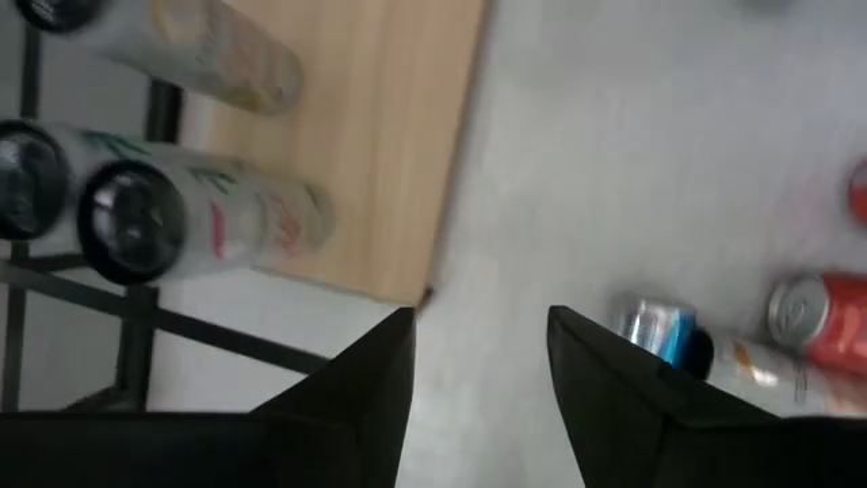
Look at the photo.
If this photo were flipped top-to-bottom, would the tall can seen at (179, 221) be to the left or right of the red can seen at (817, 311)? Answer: left
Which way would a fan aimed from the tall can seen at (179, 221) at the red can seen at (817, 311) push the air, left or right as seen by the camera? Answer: right
